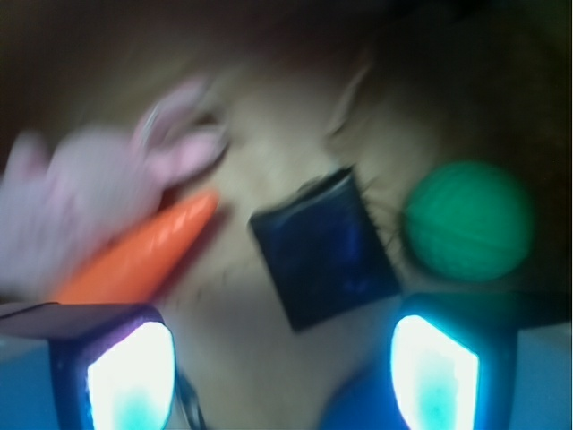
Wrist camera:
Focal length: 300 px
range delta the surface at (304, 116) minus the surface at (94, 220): 2.7 centimetres
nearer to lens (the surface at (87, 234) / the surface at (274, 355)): the surface at (87, 234)
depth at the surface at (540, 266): 11.6 centimetres
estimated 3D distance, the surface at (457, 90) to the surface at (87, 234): 15.1 centimetres
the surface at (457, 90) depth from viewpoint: 11.6 centimetres
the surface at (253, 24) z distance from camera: 11.6 centimetres
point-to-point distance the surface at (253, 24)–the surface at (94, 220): 9.7 centimetres
